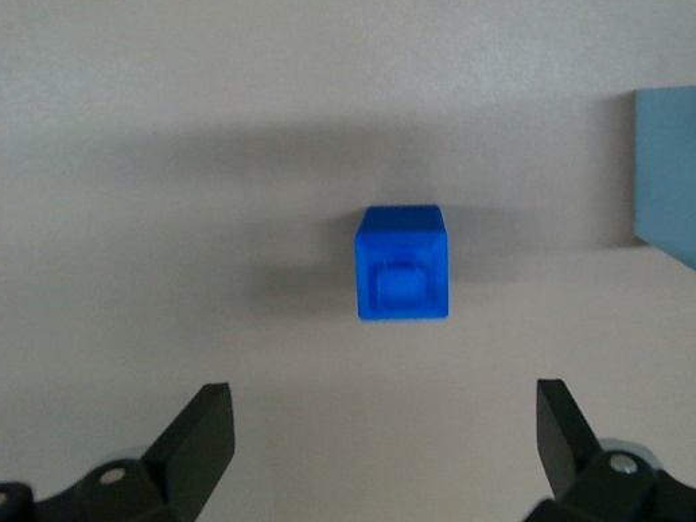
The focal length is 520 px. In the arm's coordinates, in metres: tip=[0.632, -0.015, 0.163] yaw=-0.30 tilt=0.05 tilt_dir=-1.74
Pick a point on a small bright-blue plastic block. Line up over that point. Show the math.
Small bright-blue plastic block: pixel (403, 242)
Where the gripper would land: (401, 277)
Error right in the picture: about 0.001 m
Error up in the picture: about 0.016 m
Picture right, in the arm's axes = (cos(yaw), sin(yaw)) = (cos(-0.30), sin(-0.30)) = (0.955, -0.296)
Picture up, in the arm's axes = (-sin(yaw), cos(yaw)) = (0.296, 0.955)
Move = error right * picture right + error up * picture up = 0.001 * (0.955, -0.296) + 0.016 * (0.296, 0.955) = (0.006, 0.015) m
Target = tip + move = (0.632, -0.015) + (0.006, 0.015) = (0.638, 0.000) m
Distance to move = sqrt(0.006^2 + 0.015^2) = 0.016 m
Lined up to begin with (within 0.02 m)? 0.016 < 0.02, so yes
